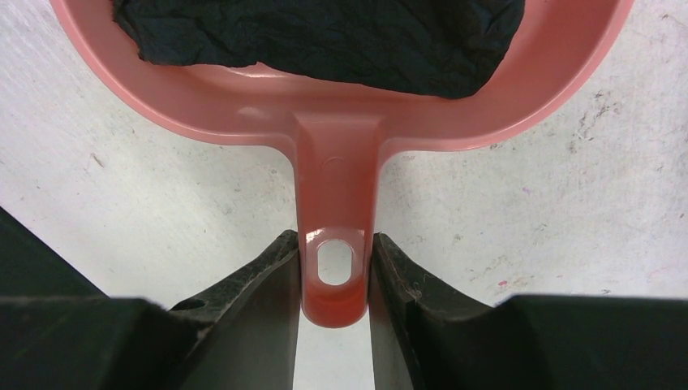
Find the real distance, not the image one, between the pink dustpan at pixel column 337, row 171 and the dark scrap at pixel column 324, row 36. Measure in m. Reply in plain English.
The 3D distance between the pink dustpan at pixel column 337, row 171 and the dark scrap at pixel column 324, row 36 comes to 0.04m.
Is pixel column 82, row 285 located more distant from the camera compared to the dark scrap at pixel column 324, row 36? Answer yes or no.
Yes.
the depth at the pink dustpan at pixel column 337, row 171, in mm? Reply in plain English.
The pink dustpan at pixel column 337, row 171 has a depth from the camera of 115mm.
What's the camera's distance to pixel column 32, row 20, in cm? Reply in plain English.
From the lens, pixel column 32, row 20 is about 12cm away.
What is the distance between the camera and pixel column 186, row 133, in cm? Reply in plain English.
Along the camera's viewing axis, pixel column 186, row 133 is 10cm out.
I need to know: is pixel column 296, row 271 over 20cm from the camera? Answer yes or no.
No.
